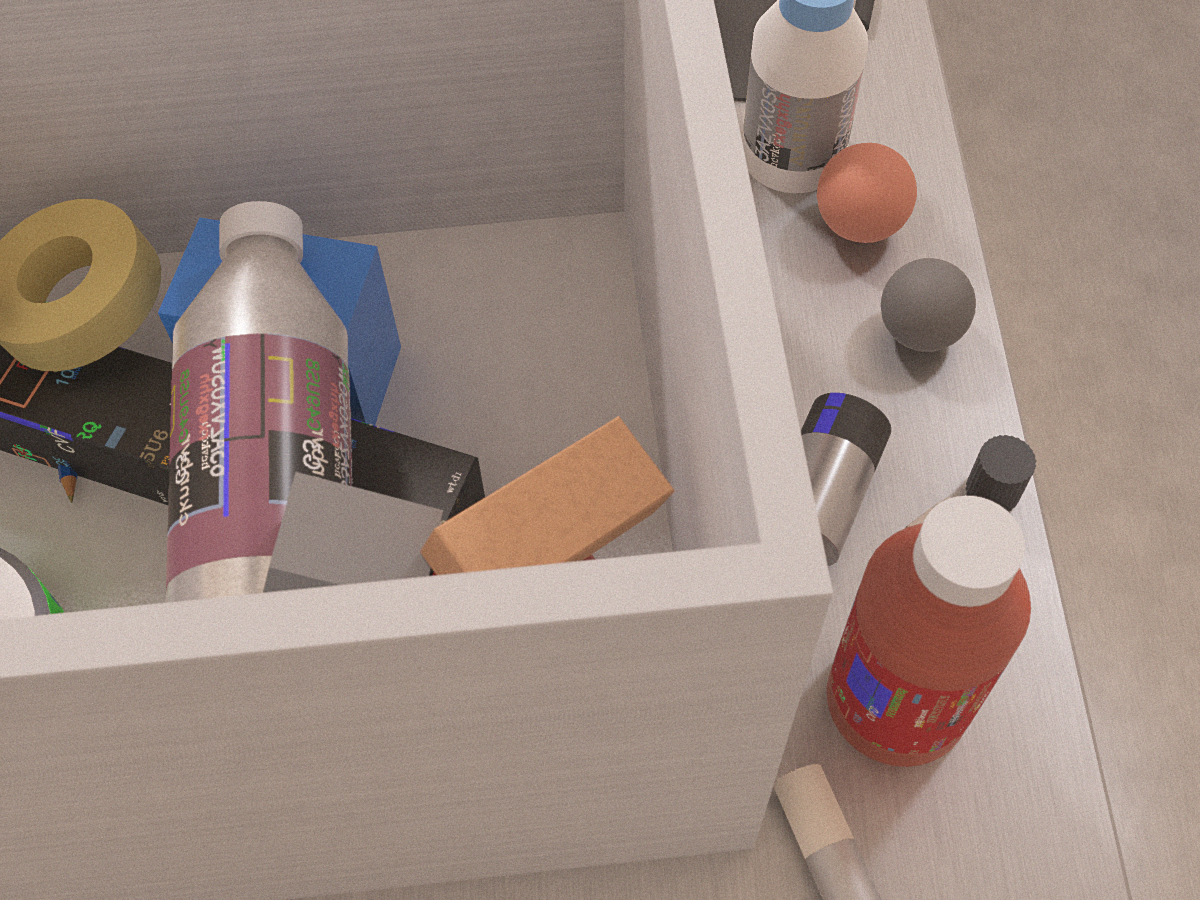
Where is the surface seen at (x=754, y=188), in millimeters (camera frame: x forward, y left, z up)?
(655, -70, 119)

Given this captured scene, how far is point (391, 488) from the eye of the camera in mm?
534

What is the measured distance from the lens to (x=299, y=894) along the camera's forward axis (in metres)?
0.50

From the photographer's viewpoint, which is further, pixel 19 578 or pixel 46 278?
pixel 46 278

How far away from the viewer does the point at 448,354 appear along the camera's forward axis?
60.9 centimetres

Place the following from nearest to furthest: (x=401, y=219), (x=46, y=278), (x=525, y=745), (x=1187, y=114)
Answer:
(x=525, y=745) < (x=46, y=278) < (x=401, y=219) < (x=1187, y=114)

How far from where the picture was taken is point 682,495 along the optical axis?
0.50 metres

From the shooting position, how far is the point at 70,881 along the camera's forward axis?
453mm

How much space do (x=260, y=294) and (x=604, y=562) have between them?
21.8 cm

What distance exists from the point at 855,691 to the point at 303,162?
30.9 cm

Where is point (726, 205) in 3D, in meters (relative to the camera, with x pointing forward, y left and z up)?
(0.370, -0.033, 0.063)

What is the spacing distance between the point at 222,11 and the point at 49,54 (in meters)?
0.07

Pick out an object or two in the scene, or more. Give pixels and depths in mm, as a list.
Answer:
- ball [928, 304]: 579 mm
- bottle [251, 405]: 470 mm

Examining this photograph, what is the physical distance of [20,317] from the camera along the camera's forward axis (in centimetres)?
54.5

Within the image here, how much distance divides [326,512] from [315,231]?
0.24 meters

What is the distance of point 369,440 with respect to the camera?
0.54 m

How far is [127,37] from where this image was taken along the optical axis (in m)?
0.53

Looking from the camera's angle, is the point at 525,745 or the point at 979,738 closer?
the point at 525,745
